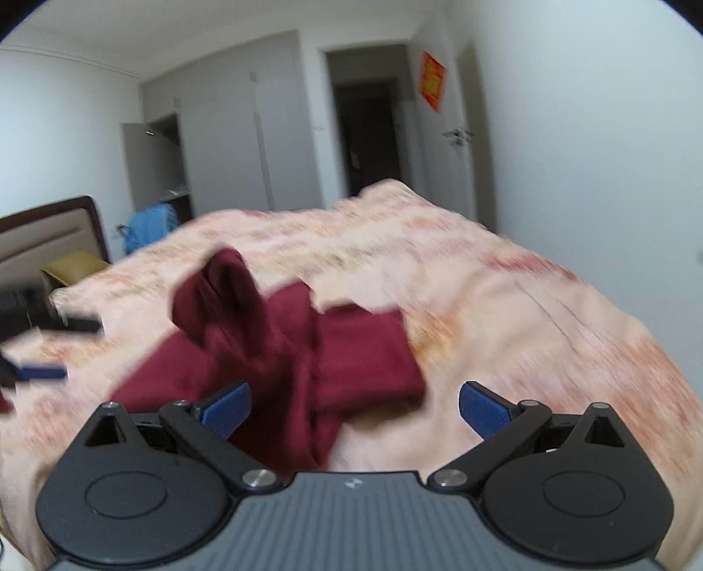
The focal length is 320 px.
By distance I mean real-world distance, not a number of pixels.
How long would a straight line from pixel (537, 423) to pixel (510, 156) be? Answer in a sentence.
Measured point to point, pixel (537, 423) and pixel (510, 156) are 7.9 ft apart.
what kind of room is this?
a bedroom
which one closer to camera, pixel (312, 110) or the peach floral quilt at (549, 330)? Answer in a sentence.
Looking at pixel (312, 110) and the peach floral quilt at (549, 330), what sits nearer the lens is the peach floral quilt at (549, 330).
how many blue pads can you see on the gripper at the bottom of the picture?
there are two blue pads, one on each side.
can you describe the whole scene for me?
a black and grey gripper with blue pads is in front of a bed covered in a pale peach floral quilt, with a dark red piece of cloth partly lifted up and partly lying flat. part of another dark gripper shows at the left edge, near a padded headboard and a yellowish pillow. behind the bed there are tall grey cabinets, something bright blue, and an open door with a red and gold decoration on it.
